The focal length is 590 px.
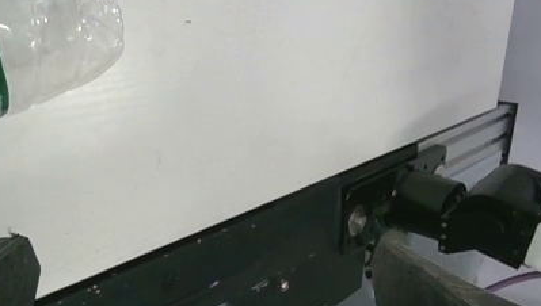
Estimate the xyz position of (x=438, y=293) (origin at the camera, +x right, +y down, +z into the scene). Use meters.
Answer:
(0.030, 0.025, 0.107)

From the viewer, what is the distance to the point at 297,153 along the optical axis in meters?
0.48

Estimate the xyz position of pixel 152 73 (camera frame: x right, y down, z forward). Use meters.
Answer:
(-0.071, -0.047, 0.350)

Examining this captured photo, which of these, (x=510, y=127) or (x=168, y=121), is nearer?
(x=168, y=121)

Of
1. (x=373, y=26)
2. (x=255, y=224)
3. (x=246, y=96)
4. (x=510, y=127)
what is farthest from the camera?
(x=510, y=127)

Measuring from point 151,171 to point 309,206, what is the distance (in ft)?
0.60

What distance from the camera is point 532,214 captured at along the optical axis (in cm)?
50.3

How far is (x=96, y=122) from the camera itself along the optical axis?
327 millimetres

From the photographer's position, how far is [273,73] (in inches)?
17.08

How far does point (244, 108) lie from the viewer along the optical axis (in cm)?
42.0

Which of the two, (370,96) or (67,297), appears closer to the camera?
(67,297)

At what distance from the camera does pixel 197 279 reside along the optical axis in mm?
421

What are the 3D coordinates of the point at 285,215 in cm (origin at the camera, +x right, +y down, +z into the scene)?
(1.1, 5.2, 48.6)

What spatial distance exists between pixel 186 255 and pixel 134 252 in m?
0.05

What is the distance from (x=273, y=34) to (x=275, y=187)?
121 mm

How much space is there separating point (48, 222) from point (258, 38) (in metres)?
0.19

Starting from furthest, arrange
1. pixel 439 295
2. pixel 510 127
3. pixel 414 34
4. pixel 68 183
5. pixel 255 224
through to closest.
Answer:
pixel 510 127, pixel 414 34, pixel 255 224, pixel 68 183, pixel 439 295

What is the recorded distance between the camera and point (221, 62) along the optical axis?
15.43 inches

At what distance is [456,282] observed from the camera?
0.11 m

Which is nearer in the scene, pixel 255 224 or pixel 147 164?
pixel 147 164

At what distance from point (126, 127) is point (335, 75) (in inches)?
8.29

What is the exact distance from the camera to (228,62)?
0.40m

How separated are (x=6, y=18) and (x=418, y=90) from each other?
1.550ft
